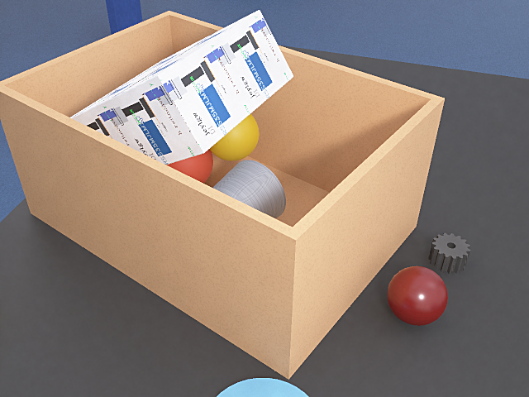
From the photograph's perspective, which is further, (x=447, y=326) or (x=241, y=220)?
(x=447, y=326)

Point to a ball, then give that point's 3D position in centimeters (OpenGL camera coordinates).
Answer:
(417,295), at (14.1, -8.9, -53.5)

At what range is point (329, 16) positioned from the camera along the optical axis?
10.208 feet

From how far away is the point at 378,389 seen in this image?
513mm

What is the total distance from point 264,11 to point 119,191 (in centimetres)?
280.6

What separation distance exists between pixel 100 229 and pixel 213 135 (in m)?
0.17

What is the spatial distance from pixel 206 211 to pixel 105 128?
17.2 cm

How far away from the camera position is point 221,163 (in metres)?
0.78

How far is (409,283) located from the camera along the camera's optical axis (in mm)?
541

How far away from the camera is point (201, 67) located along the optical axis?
0.53 m

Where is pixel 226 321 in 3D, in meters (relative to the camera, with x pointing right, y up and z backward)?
(-0.035, -0.113, -0.537)

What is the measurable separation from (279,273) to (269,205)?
18.9 centimetres

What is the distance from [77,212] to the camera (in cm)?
61.8

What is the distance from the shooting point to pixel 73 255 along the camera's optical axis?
64.3cm

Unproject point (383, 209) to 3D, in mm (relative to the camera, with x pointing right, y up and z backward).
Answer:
(113, -11, -554)

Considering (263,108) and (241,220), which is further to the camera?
(263,108)

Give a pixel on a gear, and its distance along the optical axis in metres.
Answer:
(449, 253), 0.615 metres

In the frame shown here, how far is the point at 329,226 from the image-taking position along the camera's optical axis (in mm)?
457

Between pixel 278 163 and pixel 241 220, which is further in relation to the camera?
pixel 278 163
